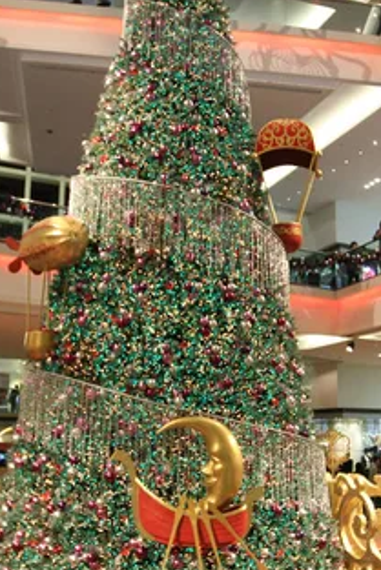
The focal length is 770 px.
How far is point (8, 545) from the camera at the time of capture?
3.00m

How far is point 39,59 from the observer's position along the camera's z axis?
11.0 meters

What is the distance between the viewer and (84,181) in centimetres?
338

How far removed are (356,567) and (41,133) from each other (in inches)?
456

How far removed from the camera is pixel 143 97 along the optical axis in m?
3.47

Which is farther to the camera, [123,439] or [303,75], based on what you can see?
[303,75]

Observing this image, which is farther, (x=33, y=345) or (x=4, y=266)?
(x=4, y=266)

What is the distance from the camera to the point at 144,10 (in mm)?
3647

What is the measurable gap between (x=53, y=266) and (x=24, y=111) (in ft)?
33.7

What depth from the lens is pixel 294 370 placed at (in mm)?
3396

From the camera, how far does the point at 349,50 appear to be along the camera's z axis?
39.1ft

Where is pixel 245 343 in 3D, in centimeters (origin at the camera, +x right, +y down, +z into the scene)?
(23, 24, 320)

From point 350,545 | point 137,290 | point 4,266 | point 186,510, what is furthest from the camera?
point 4,266

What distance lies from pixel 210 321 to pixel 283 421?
53 centimetres

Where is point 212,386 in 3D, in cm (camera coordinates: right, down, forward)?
(9, 41, 311)

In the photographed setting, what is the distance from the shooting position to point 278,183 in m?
16.7

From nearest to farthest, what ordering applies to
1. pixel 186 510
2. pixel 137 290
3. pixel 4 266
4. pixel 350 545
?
pixel 186 510 < pixel 137 290 < pixel 350 545 < pixel 4 266

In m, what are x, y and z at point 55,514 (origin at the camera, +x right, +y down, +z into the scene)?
(-0.51, 0.87, 2.94)

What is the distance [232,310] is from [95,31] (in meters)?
8.82

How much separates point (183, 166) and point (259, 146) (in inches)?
27.2

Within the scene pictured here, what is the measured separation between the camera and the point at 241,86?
374 centimetres

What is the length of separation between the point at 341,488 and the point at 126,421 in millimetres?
1670

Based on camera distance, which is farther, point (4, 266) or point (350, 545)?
point (4, 266)
